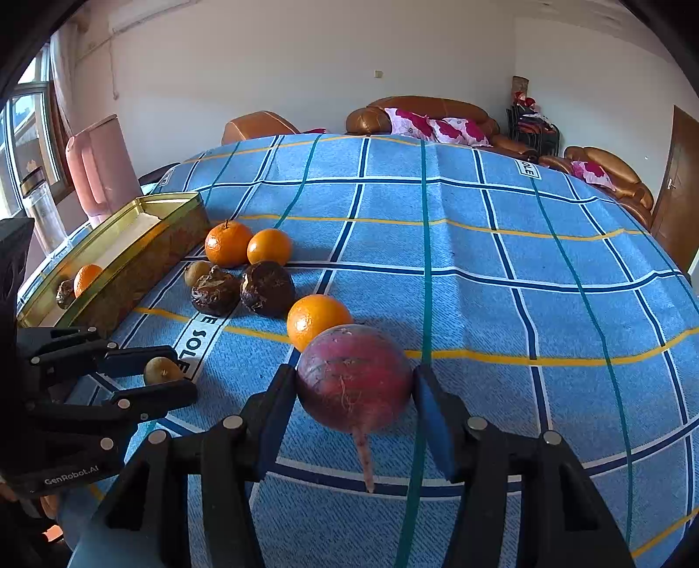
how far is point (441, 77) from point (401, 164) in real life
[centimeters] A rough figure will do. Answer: roughly 319 cm
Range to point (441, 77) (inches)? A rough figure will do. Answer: It's 86 in away.
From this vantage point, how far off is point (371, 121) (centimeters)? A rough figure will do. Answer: The depth is 203 cm.
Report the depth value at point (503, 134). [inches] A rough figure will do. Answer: Close to 112 in.
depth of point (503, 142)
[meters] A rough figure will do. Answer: Close to 2.37 m.
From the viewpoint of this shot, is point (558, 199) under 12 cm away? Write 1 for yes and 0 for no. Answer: 0
